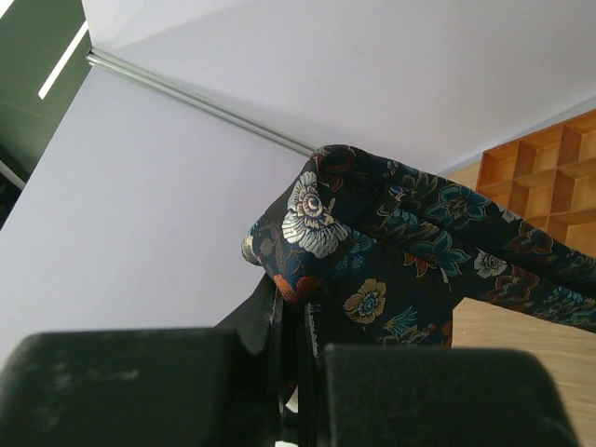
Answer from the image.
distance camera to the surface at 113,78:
0.811 m.
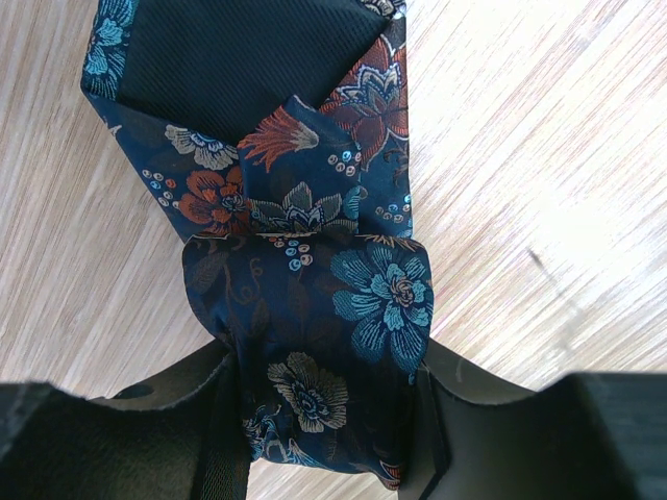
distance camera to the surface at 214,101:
0.108 m.
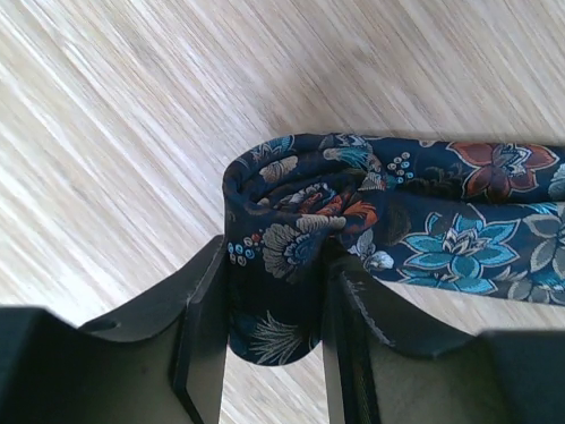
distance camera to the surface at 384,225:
0.163 m.
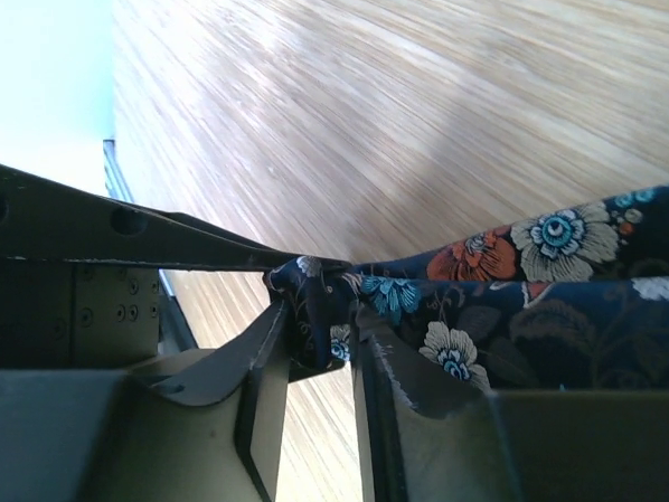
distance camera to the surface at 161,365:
0.137 m.
